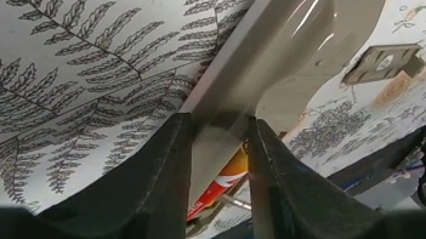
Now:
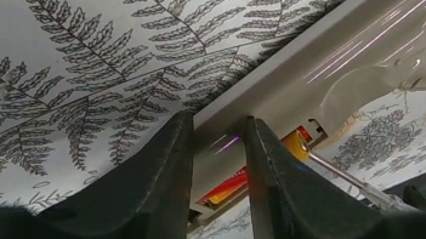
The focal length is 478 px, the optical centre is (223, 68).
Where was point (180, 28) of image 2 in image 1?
[110, 60]
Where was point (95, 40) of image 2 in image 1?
[17, 83]
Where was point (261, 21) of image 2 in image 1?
[198, 42]
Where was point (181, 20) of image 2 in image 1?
[110, 52]
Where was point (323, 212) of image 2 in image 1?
on the gripper
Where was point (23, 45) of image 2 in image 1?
out of view
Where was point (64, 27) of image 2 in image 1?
out of view
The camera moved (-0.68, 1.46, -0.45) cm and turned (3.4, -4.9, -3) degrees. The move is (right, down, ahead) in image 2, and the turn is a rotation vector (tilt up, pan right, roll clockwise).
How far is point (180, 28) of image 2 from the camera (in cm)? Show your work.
Same point in image 1: (110, 60)
Lens distortion: small
Corrected for the turn = (110, 60) rotated by (-3.4, 4.9, 3) degrees = (152, 84)
Disparity in y = 84 - 28 = 56 px
Pixels from centre = 84 - 68 = 16 px
Depth = (focal length * move down - pixels from centre * move ahead) / disparity = (478 * 1.46 - 16 * (-0.45)) / 56 = (697.88 - (-7.2)) / 56 = 705.08 / 56 = 12.6 cm
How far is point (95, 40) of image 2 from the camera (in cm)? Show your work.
Same point in image 1: (17, 83)
Lens distortion: small
Corrected for the turn = (17, 83) rotated by (-3.4, 4.9, 3) degrees = (62, 101)
Disparity in y = 101 - 40 = 61 px
Pixels from centre = 101 - 68 = 33 px
Depth = (focal length * move down - pixels from centre * move ahead) / disparity = (478 * 1.46 - 33 * (-0.45)) / 61 = (697.88 - (-14.85)) / 61 = 712.73 / 61 = 11.7 cm
